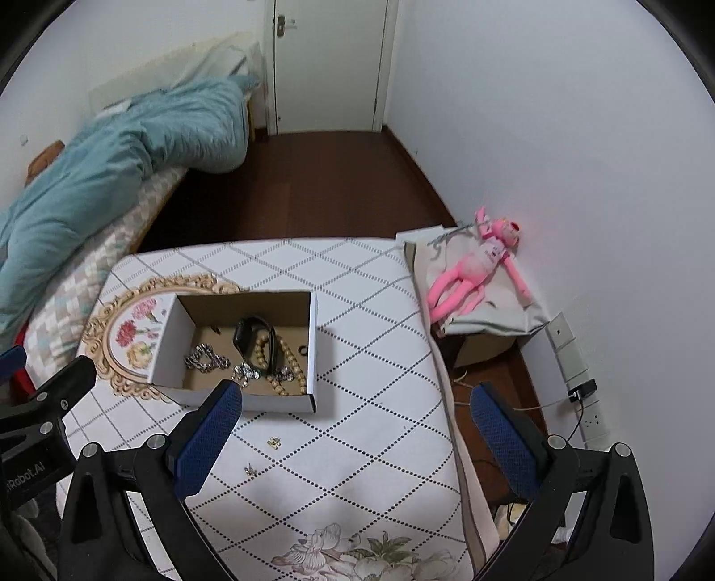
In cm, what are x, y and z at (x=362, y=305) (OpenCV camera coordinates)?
(0.9, 0.2, 37.6)

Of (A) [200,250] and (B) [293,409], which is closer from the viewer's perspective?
(B) [293,409]

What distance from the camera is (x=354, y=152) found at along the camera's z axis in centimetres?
164.0

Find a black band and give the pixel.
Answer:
[250,339]

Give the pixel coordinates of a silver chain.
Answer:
(205, 359)

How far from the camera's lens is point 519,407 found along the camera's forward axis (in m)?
0.712

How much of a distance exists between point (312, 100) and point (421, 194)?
1.189 m

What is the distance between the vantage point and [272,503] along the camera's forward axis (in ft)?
0.722

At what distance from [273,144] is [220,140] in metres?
1.031

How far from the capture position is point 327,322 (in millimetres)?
357

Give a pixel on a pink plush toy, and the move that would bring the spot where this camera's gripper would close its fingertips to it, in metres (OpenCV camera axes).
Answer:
(473, 268), offset (0.336, -0.137, 0.604)

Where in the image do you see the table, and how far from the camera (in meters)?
(366, 357), 0.330 meters

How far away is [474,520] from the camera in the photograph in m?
0.230

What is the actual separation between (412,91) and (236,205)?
48.31 inches

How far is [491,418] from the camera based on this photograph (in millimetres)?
86

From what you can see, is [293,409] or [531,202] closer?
[293,409]

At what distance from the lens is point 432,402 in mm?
300

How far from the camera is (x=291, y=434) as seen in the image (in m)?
0.269

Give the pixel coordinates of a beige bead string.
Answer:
(290, 362)

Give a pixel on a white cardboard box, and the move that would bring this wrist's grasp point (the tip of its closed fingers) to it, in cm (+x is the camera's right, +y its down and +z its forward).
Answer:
(167, 353), offset (-21.1, 1.9, 12.4)

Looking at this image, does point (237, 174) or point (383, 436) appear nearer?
point (383, 436)

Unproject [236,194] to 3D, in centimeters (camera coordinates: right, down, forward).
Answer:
(-62.6, -57.3, 127.3)

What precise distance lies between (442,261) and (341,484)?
27.14 inches
